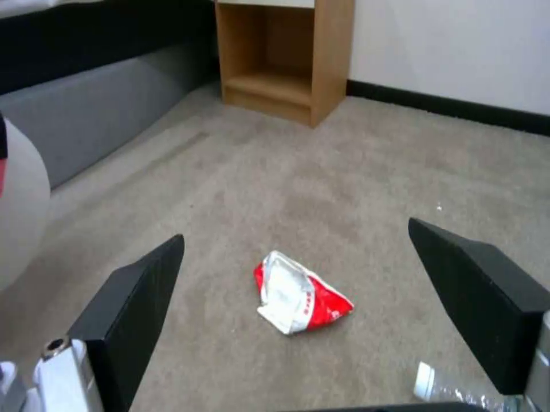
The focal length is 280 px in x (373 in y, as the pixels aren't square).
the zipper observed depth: Can't see any zipper.
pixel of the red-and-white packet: 301,300
